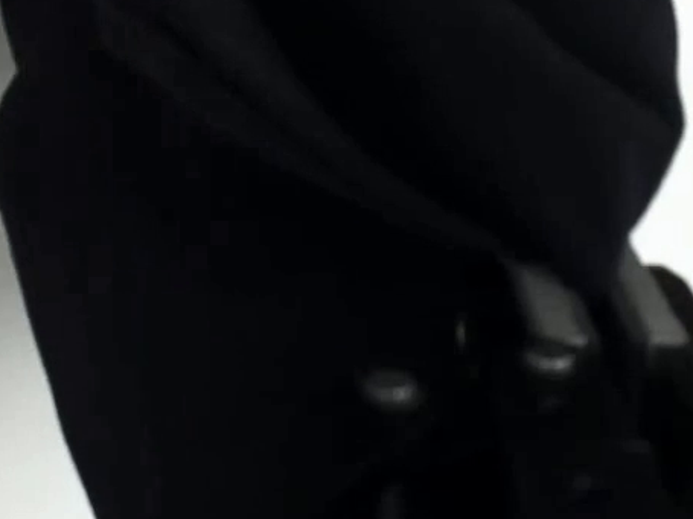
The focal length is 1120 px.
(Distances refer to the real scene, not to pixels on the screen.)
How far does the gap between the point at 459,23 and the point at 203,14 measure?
0.114 feet

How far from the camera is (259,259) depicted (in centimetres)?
16.8

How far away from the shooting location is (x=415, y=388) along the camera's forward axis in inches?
4.83

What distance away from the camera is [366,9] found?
142 mm

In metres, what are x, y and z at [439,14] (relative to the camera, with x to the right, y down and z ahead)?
(0.012, -0.031, 0.140)

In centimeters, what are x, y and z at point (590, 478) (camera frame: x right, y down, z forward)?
(2.2, 2.0, 10.1)

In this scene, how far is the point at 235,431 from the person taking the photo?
0.555 ft

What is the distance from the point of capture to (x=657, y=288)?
15.1 centimetres

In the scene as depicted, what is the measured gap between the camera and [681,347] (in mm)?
135

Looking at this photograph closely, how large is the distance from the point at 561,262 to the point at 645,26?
33 mm

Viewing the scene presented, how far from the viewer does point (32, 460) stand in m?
0.58

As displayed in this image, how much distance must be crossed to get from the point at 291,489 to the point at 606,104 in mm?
67

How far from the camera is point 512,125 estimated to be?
0.14 meters

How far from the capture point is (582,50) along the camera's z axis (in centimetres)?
14.4

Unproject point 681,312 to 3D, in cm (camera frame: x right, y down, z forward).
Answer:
(4.4, 0.7, 14.7)
